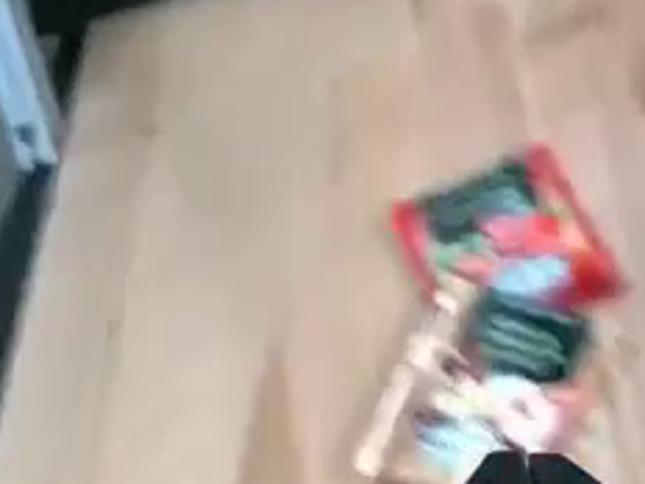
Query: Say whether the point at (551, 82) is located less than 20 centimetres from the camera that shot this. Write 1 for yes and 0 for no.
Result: 0
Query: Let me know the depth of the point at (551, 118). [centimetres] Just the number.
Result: 36.3
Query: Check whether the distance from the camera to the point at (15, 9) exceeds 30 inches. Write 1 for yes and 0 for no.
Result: 0
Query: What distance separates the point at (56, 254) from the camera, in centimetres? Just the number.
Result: 42.7
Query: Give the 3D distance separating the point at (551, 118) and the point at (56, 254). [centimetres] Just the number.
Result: 22.8
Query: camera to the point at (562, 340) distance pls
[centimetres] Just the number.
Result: 29.2
